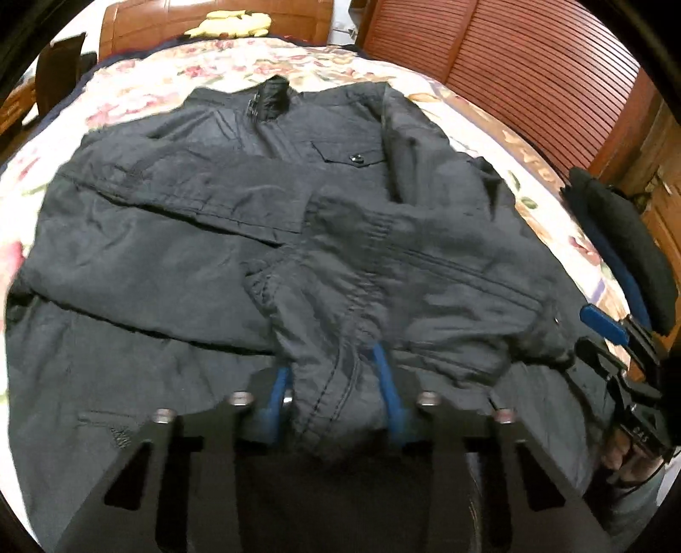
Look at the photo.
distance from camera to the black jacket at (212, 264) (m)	0.134
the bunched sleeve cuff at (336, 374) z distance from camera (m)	0.107
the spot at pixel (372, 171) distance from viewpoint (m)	0.243
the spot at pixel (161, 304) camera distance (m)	0.116
